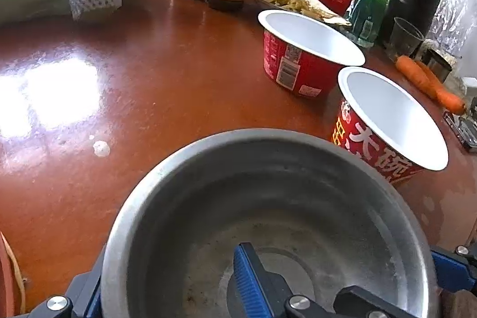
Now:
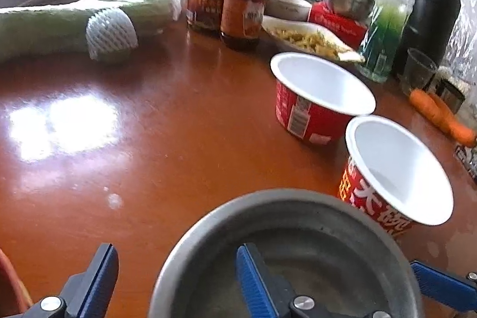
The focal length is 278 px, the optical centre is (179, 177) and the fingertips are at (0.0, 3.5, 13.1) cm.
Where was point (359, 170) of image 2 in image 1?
[354, 112]
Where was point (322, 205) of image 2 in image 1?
[315, 148]
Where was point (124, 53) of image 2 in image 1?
[107, 11]
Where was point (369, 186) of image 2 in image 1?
[365, 128]
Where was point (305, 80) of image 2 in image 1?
[294, 32]
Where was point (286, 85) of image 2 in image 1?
[275, 35]
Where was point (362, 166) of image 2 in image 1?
[357, 109]
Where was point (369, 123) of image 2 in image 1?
[360, 73]
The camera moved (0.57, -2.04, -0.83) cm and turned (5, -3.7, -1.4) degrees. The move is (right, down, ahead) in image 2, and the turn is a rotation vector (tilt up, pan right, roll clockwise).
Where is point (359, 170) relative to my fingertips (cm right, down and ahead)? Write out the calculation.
Same point in image 1: (354, 112)
Lens distortion: too large to triangulate
Depth ≈ 14.8 cm
Right of the camera ≈ 11.3 cm
Down from the camera ≈ -0.4 cm
Offset = (right, down, depth) - fingertips = (11.3, -0.4, 14.8) - (0.0, 3.5, 13.1) = (11.3, -3.9, 1.7) cm
Between the fingers? no
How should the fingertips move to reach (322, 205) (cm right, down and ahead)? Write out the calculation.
Same point in image 1: (315, 148)
Lens distortion: too large to triangulate
Depth ≈ 14.1 cm
Right of the camera ≈ 8.0 cm
Down from the camera ≈ 1.6 cm
Offset = (right, down, depth) - fingertips = (8.0, 1.6, 14.1) - (0.0, 3.5, 13.1) = (8.0, -1.9, 1.0) cm
Between the fingers? no
